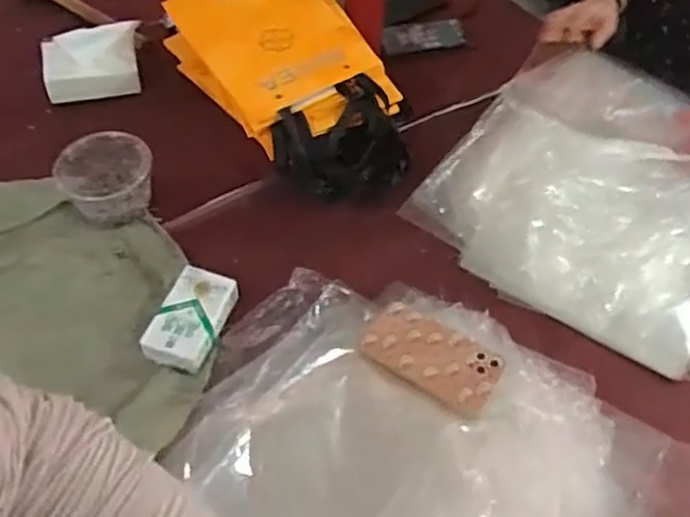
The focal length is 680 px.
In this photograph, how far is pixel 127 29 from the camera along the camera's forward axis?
3.231ft

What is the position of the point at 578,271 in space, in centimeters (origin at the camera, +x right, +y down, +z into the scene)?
(28.8, 1.6, 82.2)

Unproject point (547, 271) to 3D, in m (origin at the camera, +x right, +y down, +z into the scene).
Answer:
(0.252, 0.015, 0.831)

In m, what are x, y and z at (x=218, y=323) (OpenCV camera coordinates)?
(-0.139, 0.069, 0.798)

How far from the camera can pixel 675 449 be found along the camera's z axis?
0.653 m

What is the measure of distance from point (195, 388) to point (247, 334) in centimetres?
8.3

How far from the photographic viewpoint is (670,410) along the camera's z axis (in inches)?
29.86

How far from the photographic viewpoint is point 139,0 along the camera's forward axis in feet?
3.978

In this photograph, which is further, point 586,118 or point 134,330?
point 586,118

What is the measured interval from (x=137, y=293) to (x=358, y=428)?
1.028 feet

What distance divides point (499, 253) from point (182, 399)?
41.2cm

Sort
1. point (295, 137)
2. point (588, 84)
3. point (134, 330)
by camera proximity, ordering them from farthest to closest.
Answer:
point (588, 84)
point (295, 137)
point (134, 330)

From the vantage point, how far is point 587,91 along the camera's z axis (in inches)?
39.84

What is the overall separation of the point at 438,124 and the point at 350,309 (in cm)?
34.2

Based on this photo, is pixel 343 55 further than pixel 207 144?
No

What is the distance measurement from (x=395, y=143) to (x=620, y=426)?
0.453m

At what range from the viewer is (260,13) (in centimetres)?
94.0

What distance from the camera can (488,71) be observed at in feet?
3.411

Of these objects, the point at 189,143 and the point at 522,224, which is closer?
the point at 522,224

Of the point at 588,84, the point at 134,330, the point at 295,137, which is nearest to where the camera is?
the point at 134,330

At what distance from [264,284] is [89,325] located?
205mm

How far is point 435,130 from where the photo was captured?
1.005 metres

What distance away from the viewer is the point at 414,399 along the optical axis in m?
0.758
